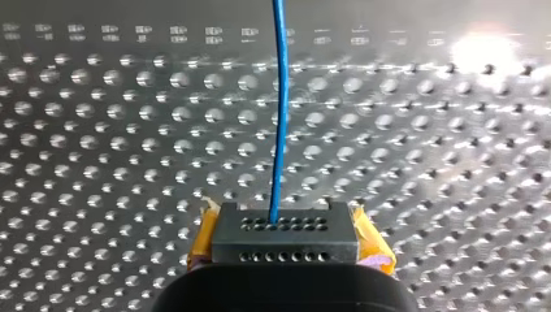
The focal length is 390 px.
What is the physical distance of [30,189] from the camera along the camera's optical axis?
260mm

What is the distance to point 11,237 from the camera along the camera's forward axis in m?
0.275

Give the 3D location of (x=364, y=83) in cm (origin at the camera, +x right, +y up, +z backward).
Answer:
(4.9, 4.6, -21.8)

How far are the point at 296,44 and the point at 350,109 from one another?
47mm

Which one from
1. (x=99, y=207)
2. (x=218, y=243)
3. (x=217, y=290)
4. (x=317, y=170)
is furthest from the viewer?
(x=99, y=207)

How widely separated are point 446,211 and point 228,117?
14.4 cm

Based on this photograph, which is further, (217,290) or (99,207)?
(99,207)

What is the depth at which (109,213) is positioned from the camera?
262 millimetres

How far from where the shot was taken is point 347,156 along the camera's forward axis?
233 mm

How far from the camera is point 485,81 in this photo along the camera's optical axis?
21.2 centimetres

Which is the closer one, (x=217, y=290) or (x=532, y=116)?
(x=217, y=290)

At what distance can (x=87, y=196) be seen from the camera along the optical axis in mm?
258

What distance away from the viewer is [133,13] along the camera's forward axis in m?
0.218

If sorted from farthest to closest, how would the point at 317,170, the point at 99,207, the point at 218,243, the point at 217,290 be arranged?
the point at 99,207
the point at 317,170
the point at 218,243
the point at 217,290

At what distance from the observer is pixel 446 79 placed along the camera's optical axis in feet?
0.702

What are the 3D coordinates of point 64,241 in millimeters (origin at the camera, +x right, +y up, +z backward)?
(-147, -51, -271)

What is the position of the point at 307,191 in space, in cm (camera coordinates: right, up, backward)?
(1.9, -1.5, -24.3)

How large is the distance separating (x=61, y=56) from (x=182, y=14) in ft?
0.254

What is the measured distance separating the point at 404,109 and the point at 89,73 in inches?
7.26

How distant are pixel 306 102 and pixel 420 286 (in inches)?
5.62

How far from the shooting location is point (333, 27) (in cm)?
21.1

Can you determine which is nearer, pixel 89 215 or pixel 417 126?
pixel 417 126

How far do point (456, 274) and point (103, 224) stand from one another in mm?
234
